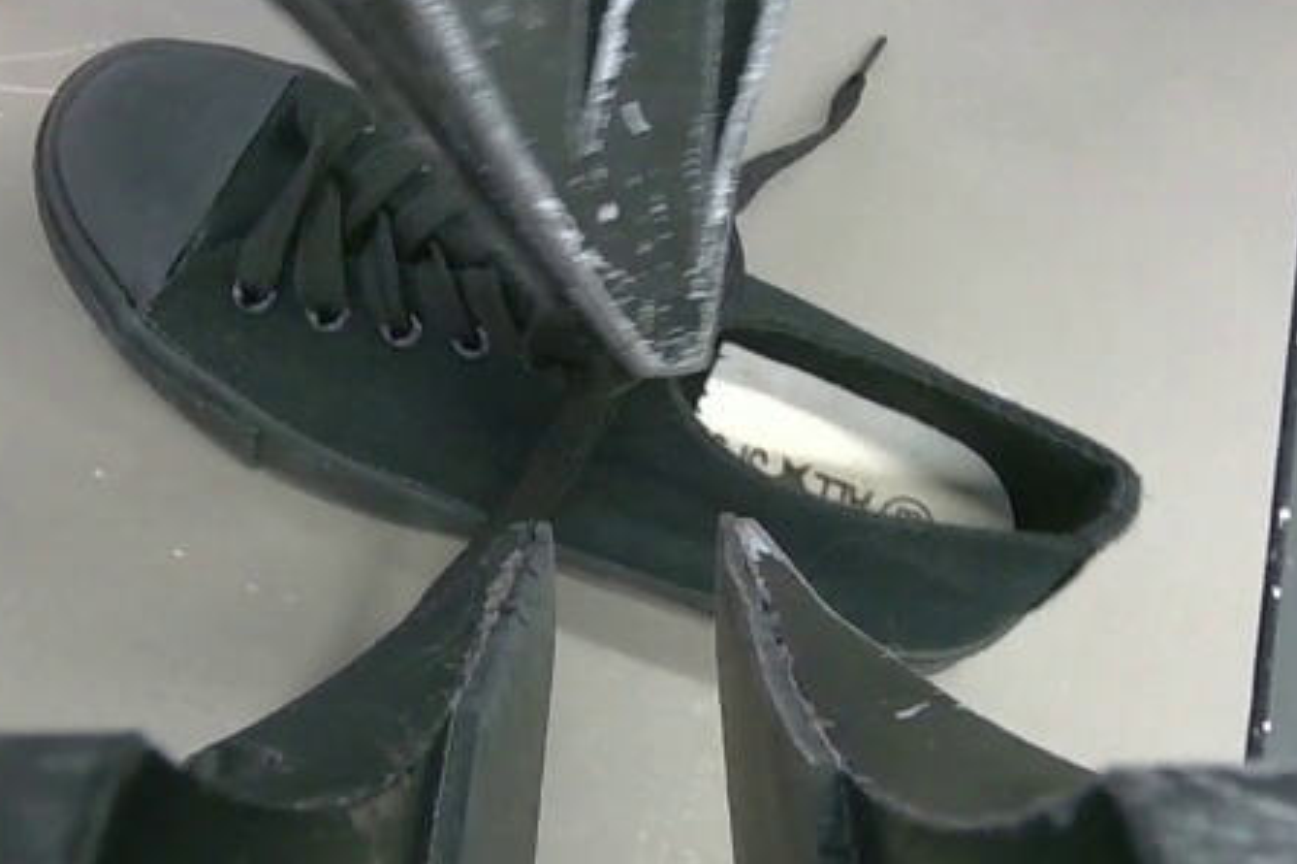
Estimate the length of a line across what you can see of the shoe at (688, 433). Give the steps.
Physical span ≈ 23.4 cm
Edges: (34, 165), (1059, 586)
Apparent span = √((1059 − 34)² + (586 − 165)²) = 1108 px
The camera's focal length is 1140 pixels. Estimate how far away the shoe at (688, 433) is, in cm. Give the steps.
Distance from the camera = focal length × physical span ÷ apparent span = 1140 × 23.4 ÷ 1108 = 24.1 cm
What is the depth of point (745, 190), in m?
0.31
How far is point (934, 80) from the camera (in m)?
0.33
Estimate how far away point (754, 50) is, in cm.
14.7
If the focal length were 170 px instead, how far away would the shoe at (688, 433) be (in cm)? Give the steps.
Distance from the camera = focal length × physical span ÷ apparent span = 170 × 23.4 ÷ 1108 = 3.6 cm
